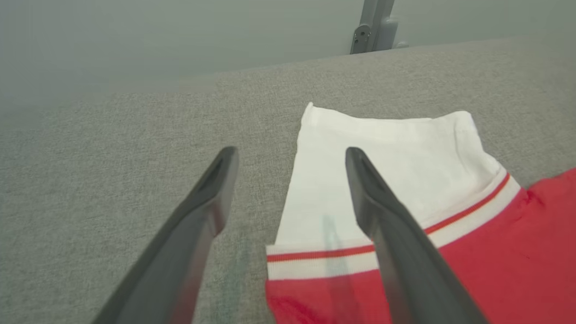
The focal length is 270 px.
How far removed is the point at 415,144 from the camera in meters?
0.18

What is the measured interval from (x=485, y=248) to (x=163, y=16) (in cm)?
47.5

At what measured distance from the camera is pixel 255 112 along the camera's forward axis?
204 mm

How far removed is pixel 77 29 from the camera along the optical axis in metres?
0.38

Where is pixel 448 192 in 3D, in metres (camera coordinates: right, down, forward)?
(0.097, 0.018, 0.163)

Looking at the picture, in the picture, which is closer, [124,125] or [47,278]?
[47,278]

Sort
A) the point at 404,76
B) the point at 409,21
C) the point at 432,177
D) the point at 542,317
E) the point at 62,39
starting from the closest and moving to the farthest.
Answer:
the point at 542,317 → the point at 432,177 → the point at 404,76 → the point at 62,39 → the point at 409,21

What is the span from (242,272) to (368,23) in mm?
494

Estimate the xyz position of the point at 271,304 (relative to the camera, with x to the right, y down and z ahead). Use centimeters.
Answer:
(-0.8, 6.9, 13.5)

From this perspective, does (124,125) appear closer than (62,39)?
Yes

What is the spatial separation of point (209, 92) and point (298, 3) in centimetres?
30.6

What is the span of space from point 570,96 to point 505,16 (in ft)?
1.50

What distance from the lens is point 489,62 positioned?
230 mm

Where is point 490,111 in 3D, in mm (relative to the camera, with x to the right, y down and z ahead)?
(152, -37, 197)

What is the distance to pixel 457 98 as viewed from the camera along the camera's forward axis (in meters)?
0.21

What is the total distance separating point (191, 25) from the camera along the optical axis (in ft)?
1.37

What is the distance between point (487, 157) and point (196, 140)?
0.19 metres

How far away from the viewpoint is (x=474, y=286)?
0.14 meters

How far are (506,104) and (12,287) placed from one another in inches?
13.46

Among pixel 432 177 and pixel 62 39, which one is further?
pixel 62 39

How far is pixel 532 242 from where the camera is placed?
14.6 centimetres

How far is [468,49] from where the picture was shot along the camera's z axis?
0.801 feet

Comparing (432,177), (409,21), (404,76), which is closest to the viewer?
(432,177)
